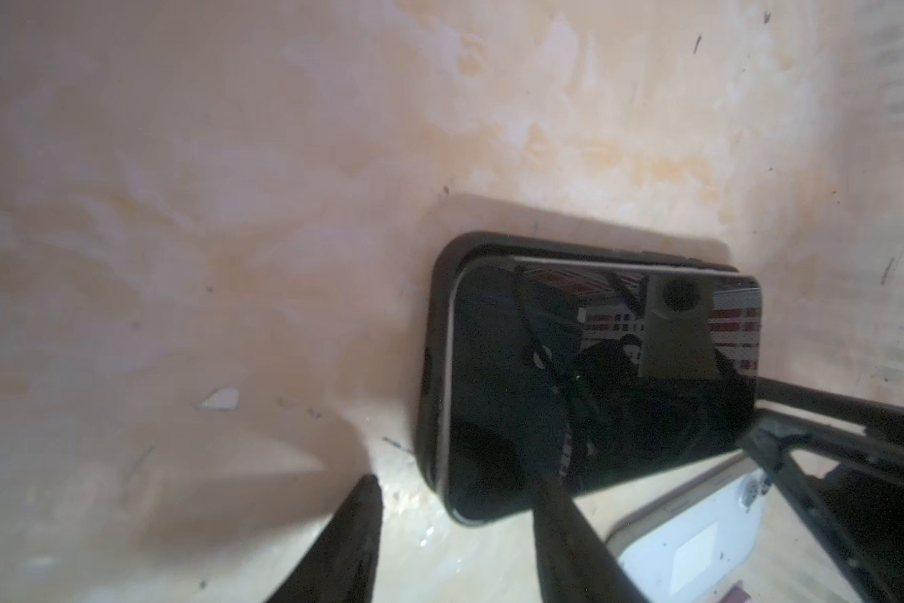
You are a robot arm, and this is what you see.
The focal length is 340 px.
Along where the gripper points, the separation between its tips and the phone at (590, 365) is 1.1 in.
To be in line with the phone at (590, 365), the fingertips should slide 1.7 in right.
According to the wrist camera, the phone at (590, 365) sits relative to the claw's center line at 0.8 in up.
